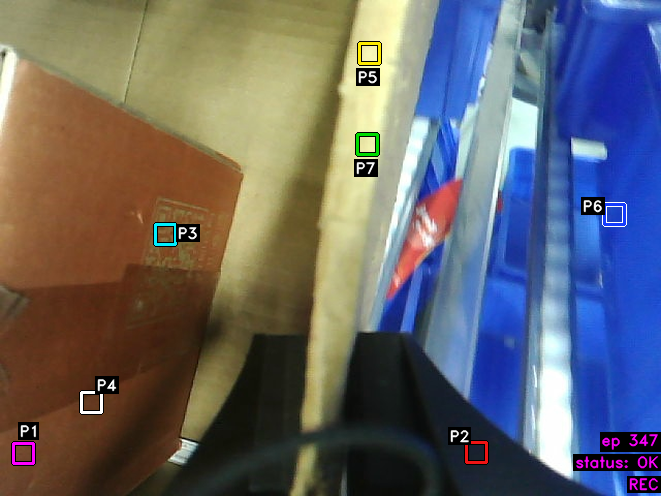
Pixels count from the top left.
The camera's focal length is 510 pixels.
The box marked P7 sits 81 millimeters from the camera.
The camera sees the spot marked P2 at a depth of 71 millimeters.
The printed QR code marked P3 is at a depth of 215 millimeters.
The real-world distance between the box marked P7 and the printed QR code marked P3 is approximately 154 millimeters.
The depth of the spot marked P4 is 192 millimeters.
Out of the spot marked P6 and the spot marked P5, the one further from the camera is the spot marked P6.
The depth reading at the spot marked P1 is 163 millimeters.
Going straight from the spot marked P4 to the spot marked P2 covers 166 millimeters.
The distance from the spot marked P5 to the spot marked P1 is 164 millimeters.
